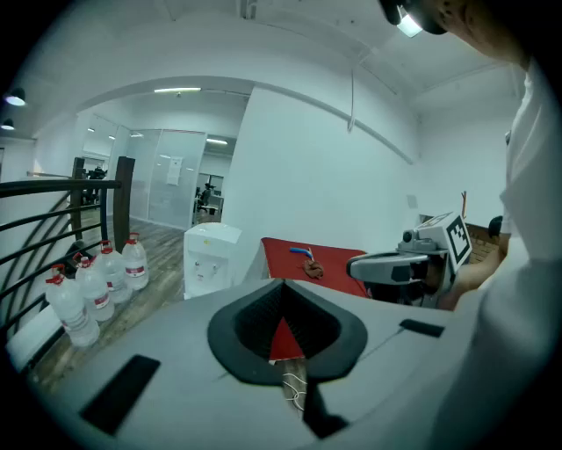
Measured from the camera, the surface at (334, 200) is 1277 mm away.
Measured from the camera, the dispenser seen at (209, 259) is 696 mm away.
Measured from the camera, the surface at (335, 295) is 81 mm away.
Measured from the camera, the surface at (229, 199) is 1081 mm away.
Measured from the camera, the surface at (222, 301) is 69 mm away.
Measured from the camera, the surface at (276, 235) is 1220 mm away.
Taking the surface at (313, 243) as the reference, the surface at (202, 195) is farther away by 3016 mm.
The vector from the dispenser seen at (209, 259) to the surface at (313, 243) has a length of 958 mm.
